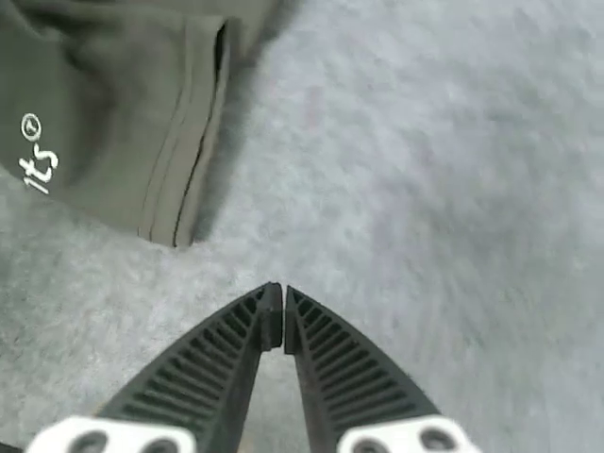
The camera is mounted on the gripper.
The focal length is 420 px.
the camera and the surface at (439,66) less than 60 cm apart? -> Yes.
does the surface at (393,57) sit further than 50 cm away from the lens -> No.
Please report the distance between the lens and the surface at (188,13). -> About 23.1 cm.
